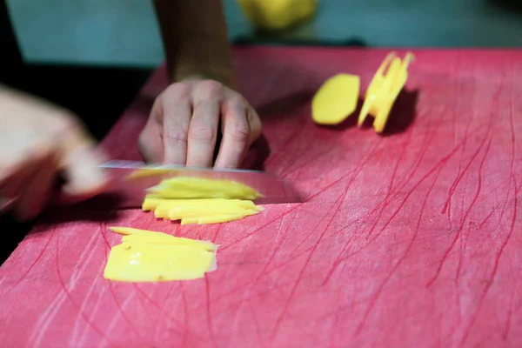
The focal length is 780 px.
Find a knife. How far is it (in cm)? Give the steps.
Position in the image: (157, 172)
Endpoints: (100, 165), (297, 190)
Apparent size = sqrt((297 - 100)**2 + (190 - 165)**2) = 199 px
True size ~ 15.0 cm
Distance from the camera = focal length * true size / apparent size = 780 * 15.0 / 199 = 58.8 cm
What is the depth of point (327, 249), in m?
0.56
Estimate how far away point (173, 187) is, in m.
0.60
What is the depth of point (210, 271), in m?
0.55
